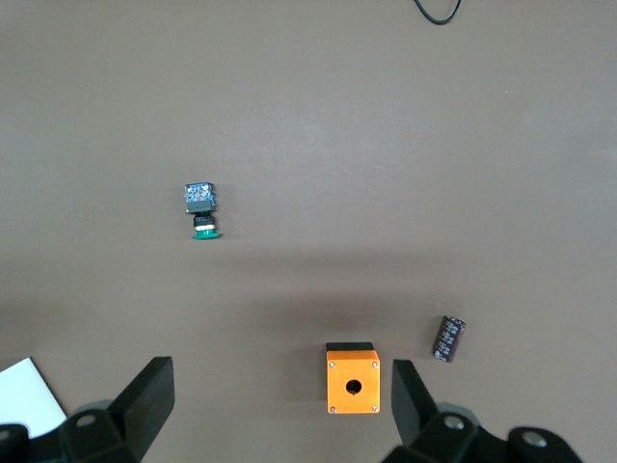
Distance from the claw tips to the orange box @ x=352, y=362 is estimated at 37.3 cm.
